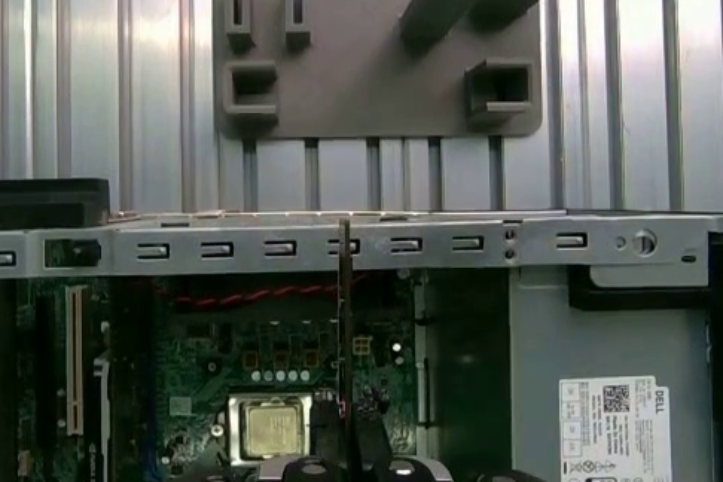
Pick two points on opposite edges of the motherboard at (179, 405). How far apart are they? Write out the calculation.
True size: about 24.1 cm
Edge pixels: (19, 408), (416, 403)
Size in pixels = sqrt((416 - 19)^2 + (408 - 403)^2) = 397 px
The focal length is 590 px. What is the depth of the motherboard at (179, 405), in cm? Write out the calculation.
Distance = focal length * true size / size in pixels = 590 * 24.1 / 397 = 35.8 cm
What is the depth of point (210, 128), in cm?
37.4
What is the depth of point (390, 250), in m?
0.207
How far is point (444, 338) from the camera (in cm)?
33.0
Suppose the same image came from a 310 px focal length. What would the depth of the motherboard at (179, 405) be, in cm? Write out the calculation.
Distance = focal length * true size / size in pixels = 310 * 24.1 / 397 = 18.8 cm
